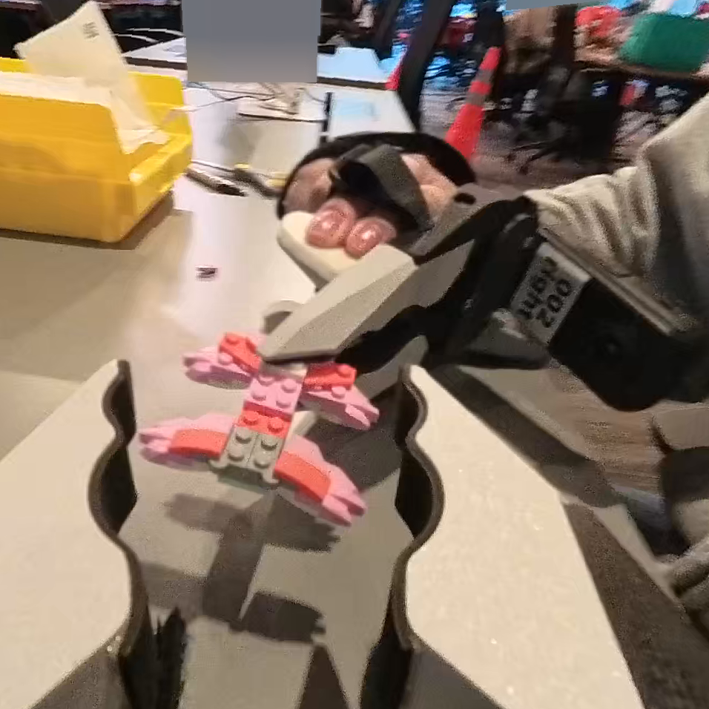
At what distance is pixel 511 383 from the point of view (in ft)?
1.224

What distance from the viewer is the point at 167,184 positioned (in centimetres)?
54.4

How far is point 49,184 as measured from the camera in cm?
44.8

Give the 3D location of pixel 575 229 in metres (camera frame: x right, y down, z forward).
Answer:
(0.120, -0.067, 0.373)

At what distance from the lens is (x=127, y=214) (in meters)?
0.464

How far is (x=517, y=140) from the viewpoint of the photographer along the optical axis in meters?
5.188

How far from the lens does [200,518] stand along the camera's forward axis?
0.746 ft

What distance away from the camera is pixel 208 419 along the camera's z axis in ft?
0.587

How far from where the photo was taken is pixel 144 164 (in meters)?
0.508

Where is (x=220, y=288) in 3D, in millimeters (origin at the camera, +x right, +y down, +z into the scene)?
(-101, -45, 431)

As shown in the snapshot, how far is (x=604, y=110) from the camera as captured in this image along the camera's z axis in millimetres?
4604
